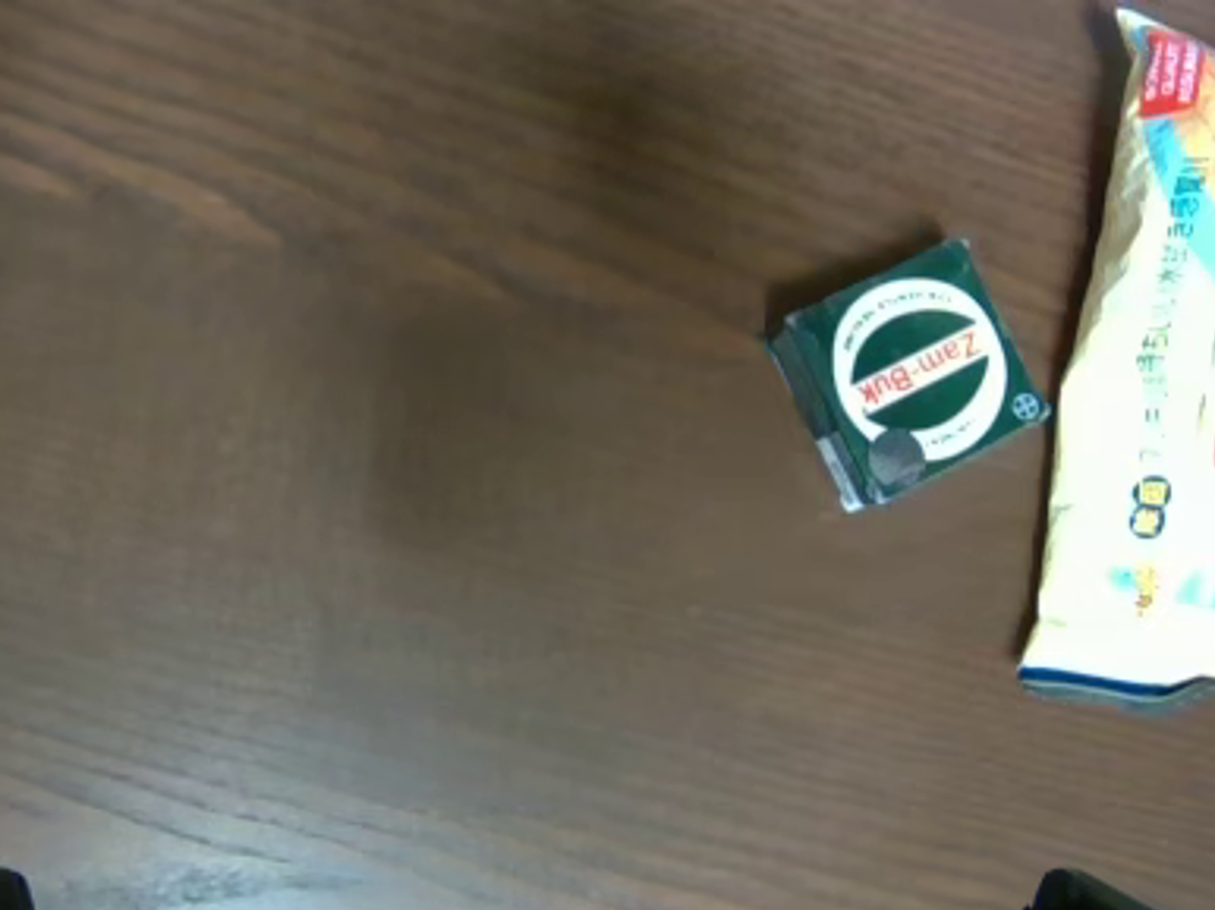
If someone blew on the green pack from the side facing away from the middle of the photo, which way would it drift in the image, left or right?
left
If the frame stays fixed, which way must the picture move to put the green pack in the centre, right or left?
left
